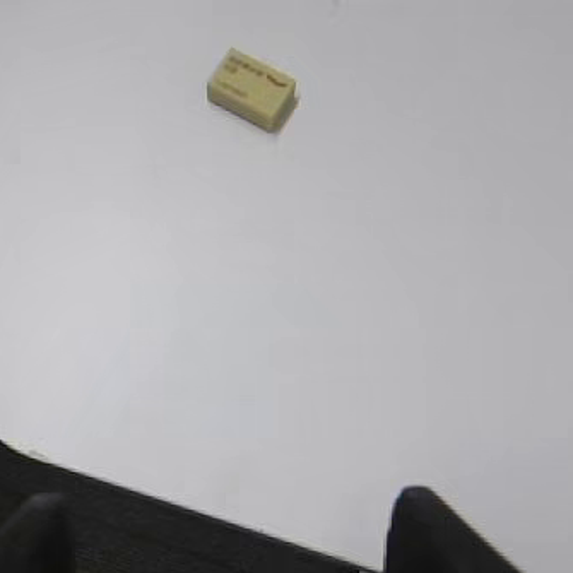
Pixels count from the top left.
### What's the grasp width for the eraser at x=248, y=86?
2.3 centimeters.

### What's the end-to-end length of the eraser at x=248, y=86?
3.5 centimeters.

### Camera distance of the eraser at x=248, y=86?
34.8 centimeters.

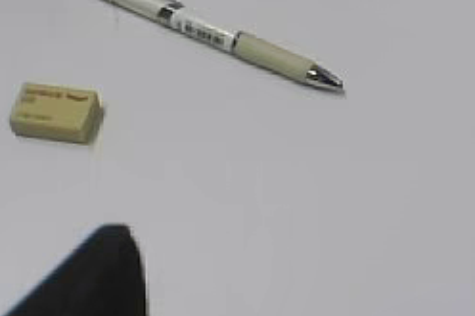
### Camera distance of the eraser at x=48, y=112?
39.7 centimeters.

